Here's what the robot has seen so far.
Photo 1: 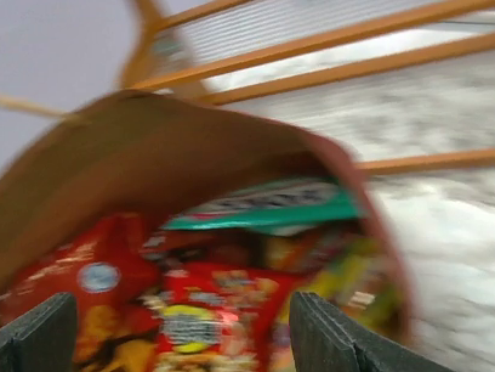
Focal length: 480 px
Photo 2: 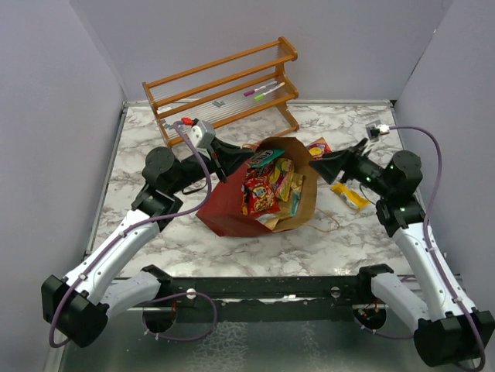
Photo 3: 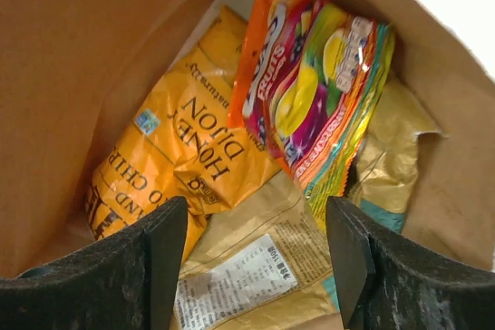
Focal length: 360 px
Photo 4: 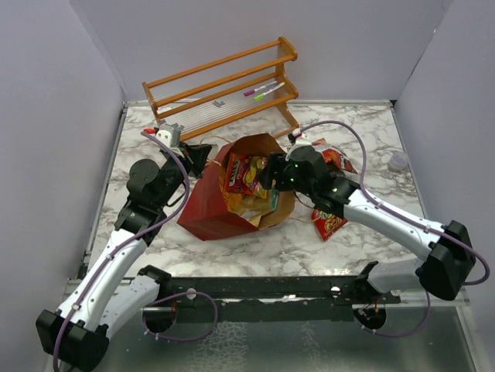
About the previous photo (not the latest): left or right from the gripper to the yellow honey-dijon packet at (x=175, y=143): left
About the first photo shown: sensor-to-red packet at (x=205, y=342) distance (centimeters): 35.7
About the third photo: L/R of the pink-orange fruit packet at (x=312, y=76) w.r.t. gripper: right
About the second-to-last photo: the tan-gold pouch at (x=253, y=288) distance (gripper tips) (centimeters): 13.3
